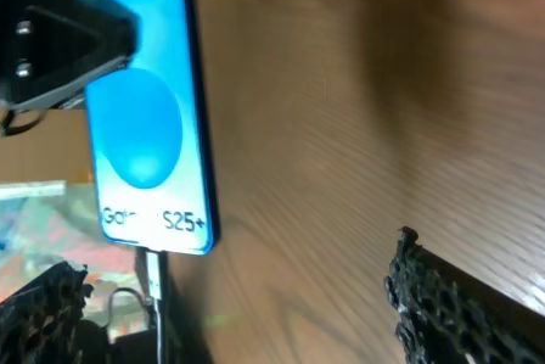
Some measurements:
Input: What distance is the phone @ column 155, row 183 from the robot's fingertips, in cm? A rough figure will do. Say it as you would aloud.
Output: nine centimetres
